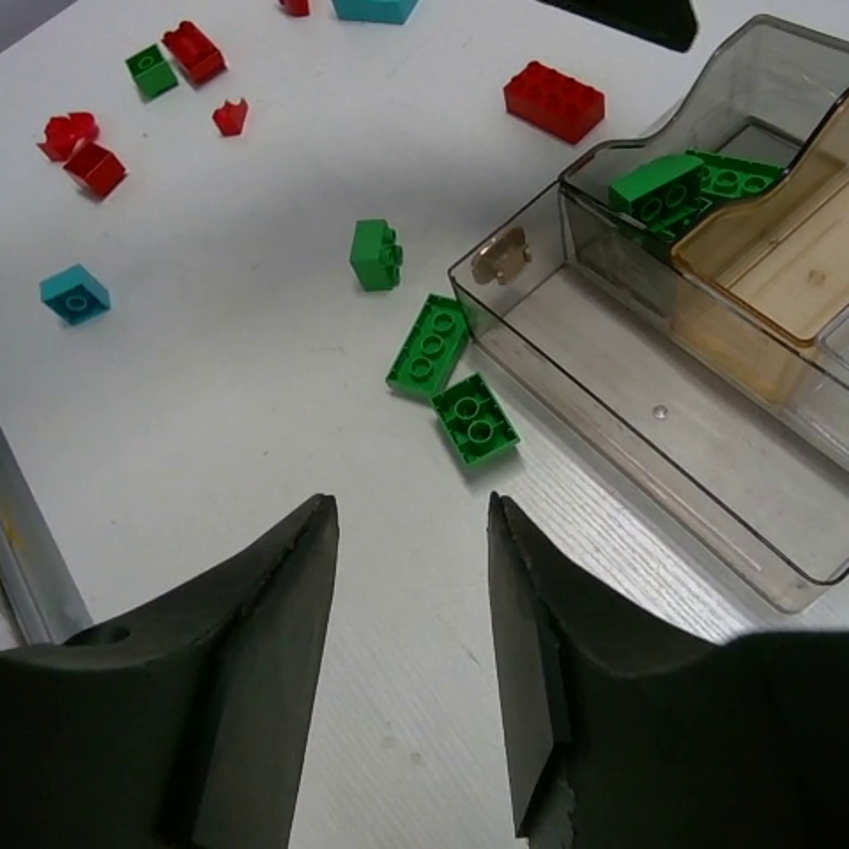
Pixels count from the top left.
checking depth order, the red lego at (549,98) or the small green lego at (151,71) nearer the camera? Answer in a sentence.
The nearer one is the red lego.
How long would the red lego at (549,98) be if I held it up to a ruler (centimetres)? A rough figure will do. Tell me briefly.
7 centimeters.
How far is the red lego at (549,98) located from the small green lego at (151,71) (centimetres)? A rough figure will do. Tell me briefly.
Just about 34 centimeters.
